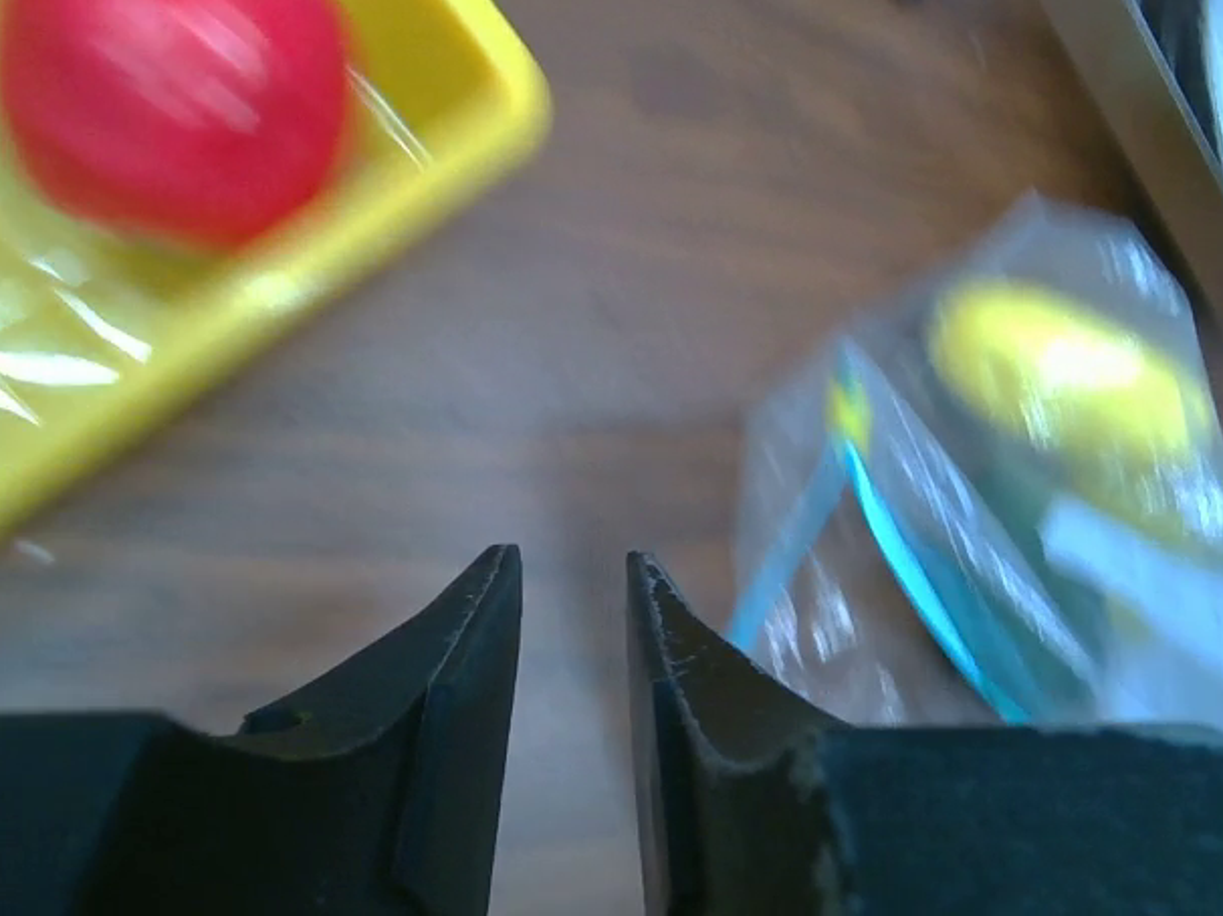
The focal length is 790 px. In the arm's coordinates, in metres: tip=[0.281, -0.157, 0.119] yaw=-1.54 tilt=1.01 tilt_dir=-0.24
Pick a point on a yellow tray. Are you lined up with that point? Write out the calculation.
Yellow tray: at (89, 331)
Where the gripper would land if lowered straight down: (448, 552)
Error right in the picture: about -0.098 m
Error up in the picture: about 0.059 m
Picture right, in the arm's axes = (cos(yaw), sin(yaw)) = (cos(-1.54), sin(-1.54)) = (0.031, -1.000)
Picture up, in the arm's axes = (-sin(yaw), cos(yaw)) = (1.000, 0.031)
Move = error right * picture right + error up * picture up = -0.098 * (0.031, -1.000) + 0.059 * (1.000, 0.031) = (0.056, 0.100) m
Target = tip + move = (0.281, -0.157) + (0.056, 0.100) = (0.337, -0.057) m
Distance to move = sqrt(0.056^2 + 0.100^2) = 0.115 m
Lined up (within 0.02 m)? 0.115 >= 0.02, so no
